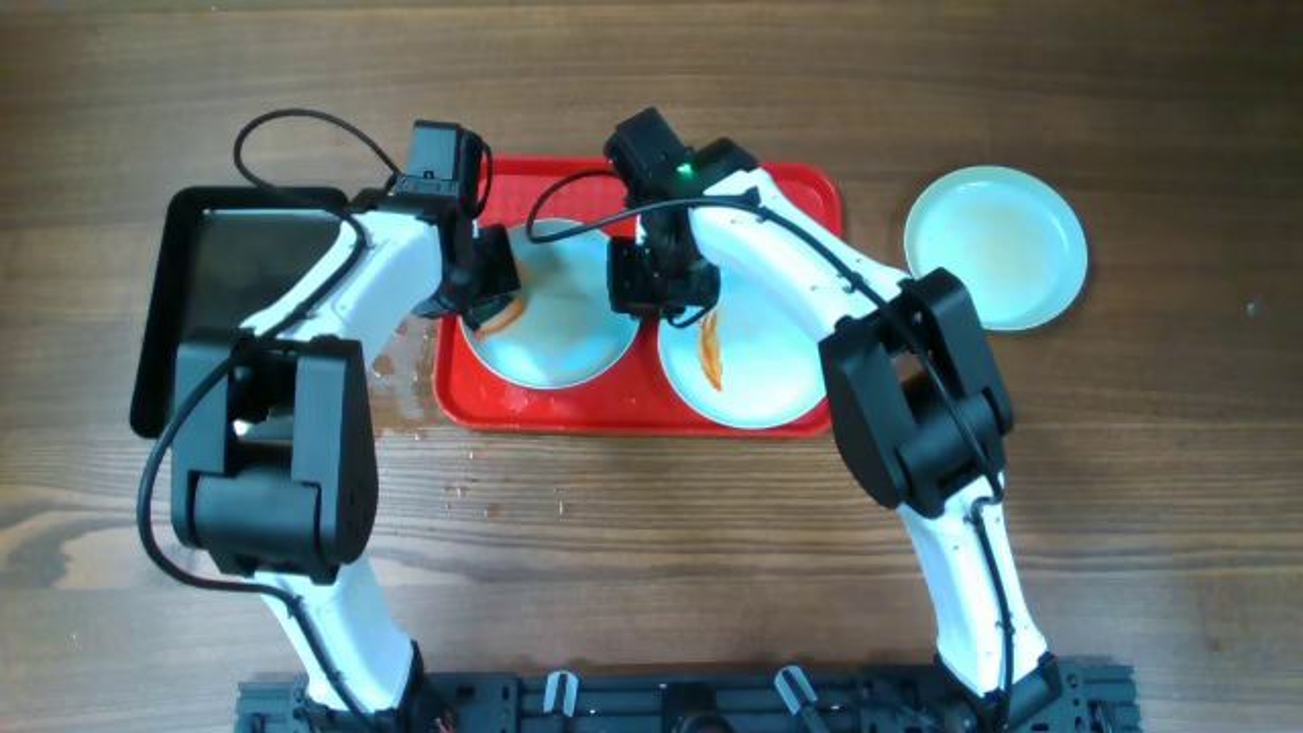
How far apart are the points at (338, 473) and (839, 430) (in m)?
0.300
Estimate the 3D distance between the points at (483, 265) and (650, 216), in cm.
18.4
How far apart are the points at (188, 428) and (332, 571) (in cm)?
10.8
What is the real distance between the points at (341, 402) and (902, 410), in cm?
31.1
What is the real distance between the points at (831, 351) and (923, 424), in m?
0.079
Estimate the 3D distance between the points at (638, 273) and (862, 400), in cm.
35.9
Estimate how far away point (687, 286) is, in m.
0.824
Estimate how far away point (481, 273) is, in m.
0.812
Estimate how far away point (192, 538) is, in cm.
49.6
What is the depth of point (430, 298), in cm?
85.1
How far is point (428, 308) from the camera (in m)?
0.850
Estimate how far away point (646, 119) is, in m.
0.758
